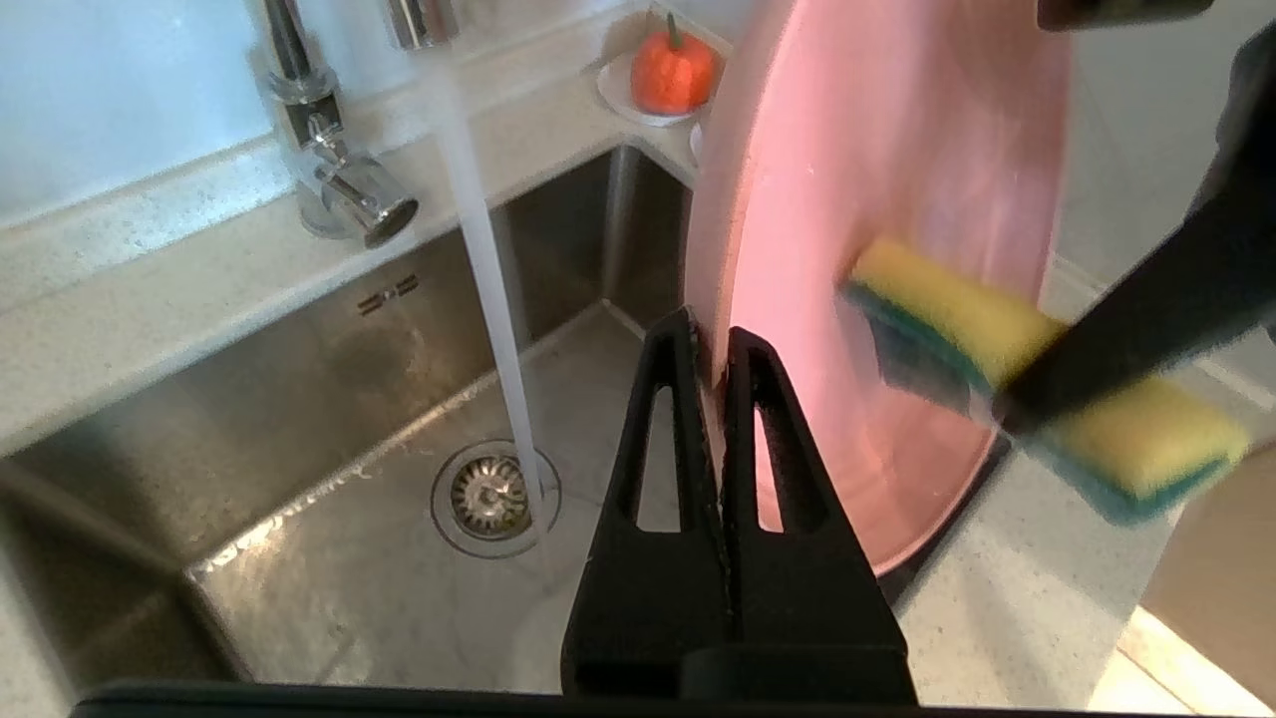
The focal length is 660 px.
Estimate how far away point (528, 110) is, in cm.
59.1
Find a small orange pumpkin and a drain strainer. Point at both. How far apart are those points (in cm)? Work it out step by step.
Small orange pumpkin: at (671, 78), depth ~ 57.1 cm
Drain strainer: at (480, 507), depth ~ 62.5 cm
Offset across the image ~ 42.5 cm
Depth offset = 62.5 - 57.1 = 5.4 cm
Distance = sqrt(offset across the image**2 + depth offset**2) = sqrt(42.5**2 + 5.4**2) = 42.8 cm
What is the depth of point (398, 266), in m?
0.501
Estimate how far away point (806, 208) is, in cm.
15.7
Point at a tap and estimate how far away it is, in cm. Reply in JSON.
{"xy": [356, 202], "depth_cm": 39.8}
